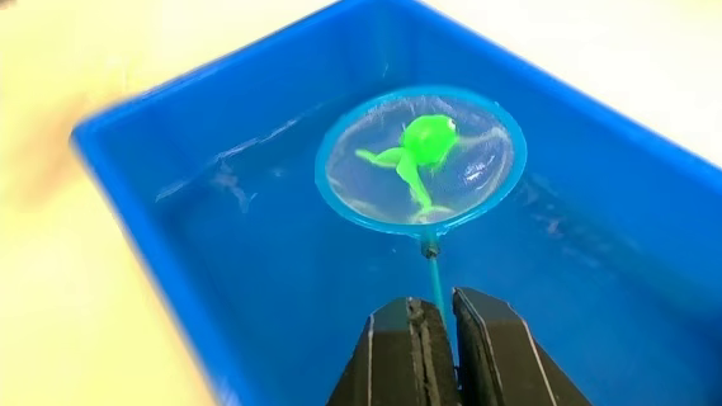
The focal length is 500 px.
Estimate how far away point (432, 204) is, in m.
0.172
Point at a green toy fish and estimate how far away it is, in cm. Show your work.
Location: (429, 137)
Endpoints: (401, 177), (453, 123)
Apparent size = √((453 - 401)² + (177 - 123)²) = 75 px
True size ≈ 2.8 cm
Depth = focal length × true size / apparent size = 500 × 2.8 / 75 = 18.7 cm
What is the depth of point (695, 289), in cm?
20.2
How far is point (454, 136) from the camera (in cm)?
18.2
